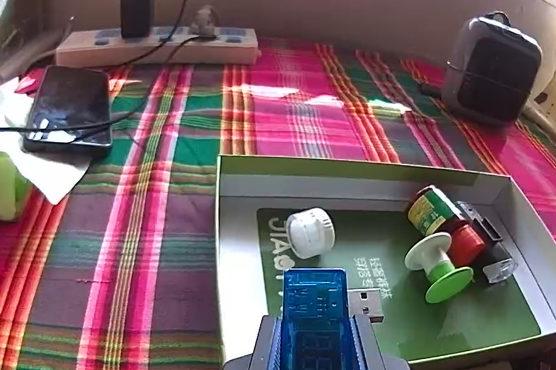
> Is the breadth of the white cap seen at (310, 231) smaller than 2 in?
Yes.
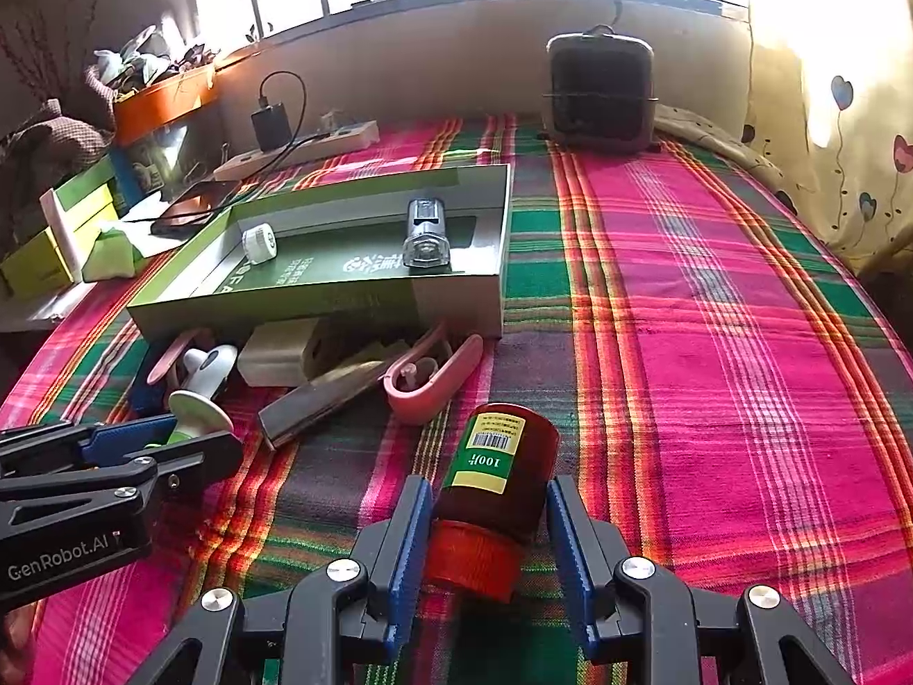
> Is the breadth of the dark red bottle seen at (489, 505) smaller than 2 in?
Yes.
